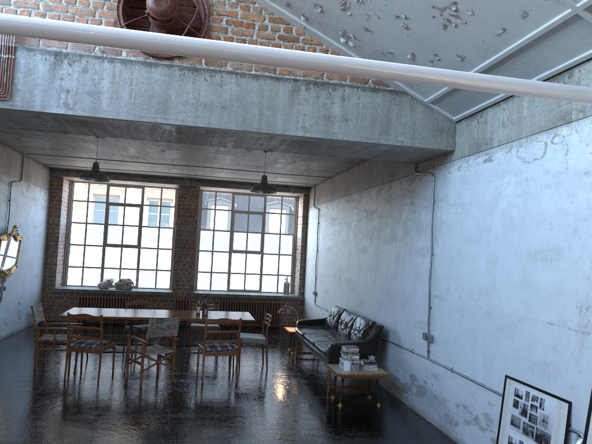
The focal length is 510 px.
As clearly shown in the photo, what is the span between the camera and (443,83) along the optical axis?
9.33 feet

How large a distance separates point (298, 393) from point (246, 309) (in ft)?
21.1

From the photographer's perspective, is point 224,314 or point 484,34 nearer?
point 484,34

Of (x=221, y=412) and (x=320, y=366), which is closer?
(x=221, y=412)

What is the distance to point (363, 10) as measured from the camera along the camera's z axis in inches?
203

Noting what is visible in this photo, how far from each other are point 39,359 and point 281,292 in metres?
7.34

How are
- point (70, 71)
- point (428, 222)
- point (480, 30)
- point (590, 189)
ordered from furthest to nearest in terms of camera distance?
point (428, 222) > point (70, 71) > point (480, 30) > point (590, 189)

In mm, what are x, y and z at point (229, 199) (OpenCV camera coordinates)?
(-1934, -662, 14852)

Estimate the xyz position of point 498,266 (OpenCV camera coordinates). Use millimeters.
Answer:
(2083, 455, 5269)

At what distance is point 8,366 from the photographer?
27.1ft

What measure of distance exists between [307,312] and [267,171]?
4209 millimetres

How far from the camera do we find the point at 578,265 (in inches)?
164

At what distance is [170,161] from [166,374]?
4.80m

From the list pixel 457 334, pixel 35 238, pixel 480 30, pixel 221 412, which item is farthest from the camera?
pixel 35 238

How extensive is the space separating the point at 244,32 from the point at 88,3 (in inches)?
68.2

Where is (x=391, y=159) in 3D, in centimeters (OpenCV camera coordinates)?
(132, -87, 714)

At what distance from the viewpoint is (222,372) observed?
339 inches

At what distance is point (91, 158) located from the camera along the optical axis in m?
11.2

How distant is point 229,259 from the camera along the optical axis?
14742 millimetres

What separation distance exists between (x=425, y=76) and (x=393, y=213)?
5457 millimetres

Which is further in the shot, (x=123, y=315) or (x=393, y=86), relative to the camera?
(x=123, y=315)

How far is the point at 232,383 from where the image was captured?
313 inches

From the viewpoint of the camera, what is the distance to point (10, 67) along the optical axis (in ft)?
17.6
